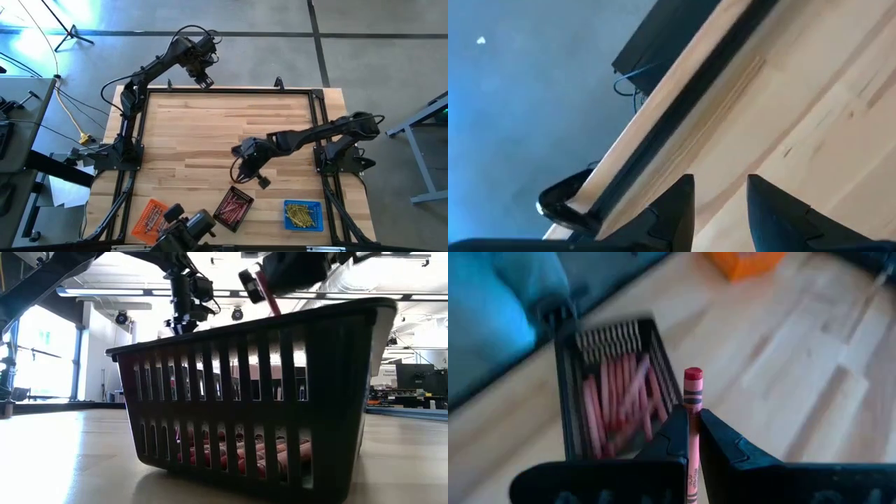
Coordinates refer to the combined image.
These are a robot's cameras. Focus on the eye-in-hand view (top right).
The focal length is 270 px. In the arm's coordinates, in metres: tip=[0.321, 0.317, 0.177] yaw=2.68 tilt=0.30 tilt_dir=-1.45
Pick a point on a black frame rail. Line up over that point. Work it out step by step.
Black frame rail: pixel (680, 98)
Where the gripper would land: (737, 142)
Error right in the image ≈ -0.059 m
Error up in the image ≈ 0.047 m
Image right, in the arm's axes = (cos(yaw), sin(yaw)) = (cos(2.68), sin(2.68)) = (-0.895, 0.445)
Image up, in the arm's axes = (-sin(yaw), cos(yaw)) = (-0.445, -0.895)
Move = error right * image right + error up * image up = -0.059 * (-0.895, 0.445) + 0.047 * (-0.445, -0.895) = (0.032, -0.068) m
Target = tip + move = (0.321, 0.317) + (0.032, -0.068) = (0.353, 0.249) m
Distance to move = sqrt(0.032^2 + (-0.068)^2) = 0.075 m
Lined up before the move (within 0.02 m)? 0.075 >= 0.02, so no
